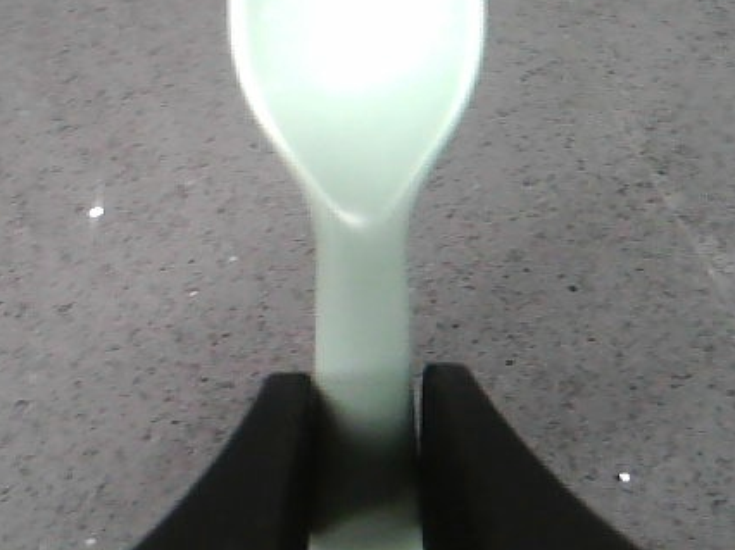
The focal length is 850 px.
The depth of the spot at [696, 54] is 42.8 cm.
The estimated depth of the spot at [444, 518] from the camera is 9.7 cm.
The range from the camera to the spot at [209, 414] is 37.8 cm.
